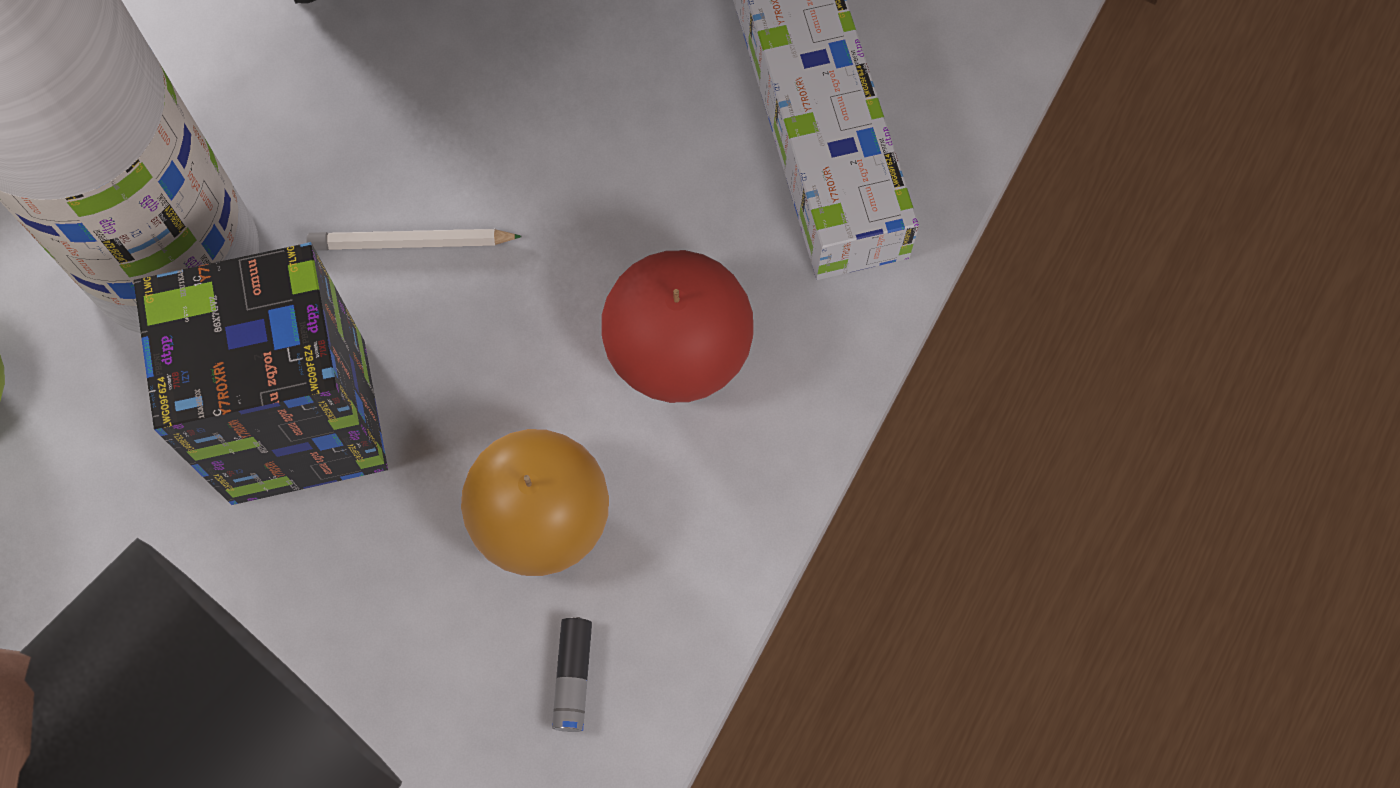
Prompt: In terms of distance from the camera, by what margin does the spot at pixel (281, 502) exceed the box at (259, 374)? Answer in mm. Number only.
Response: 107

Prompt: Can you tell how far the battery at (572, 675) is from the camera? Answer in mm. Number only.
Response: 749

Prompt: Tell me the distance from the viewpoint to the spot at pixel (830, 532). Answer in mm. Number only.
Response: 1667

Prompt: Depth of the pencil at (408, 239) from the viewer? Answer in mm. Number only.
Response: 825

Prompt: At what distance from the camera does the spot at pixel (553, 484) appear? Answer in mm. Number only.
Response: 730

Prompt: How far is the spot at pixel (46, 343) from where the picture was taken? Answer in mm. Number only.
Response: 816

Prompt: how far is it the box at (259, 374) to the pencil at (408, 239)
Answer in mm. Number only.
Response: 162

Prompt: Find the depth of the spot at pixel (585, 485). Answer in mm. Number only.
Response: 737

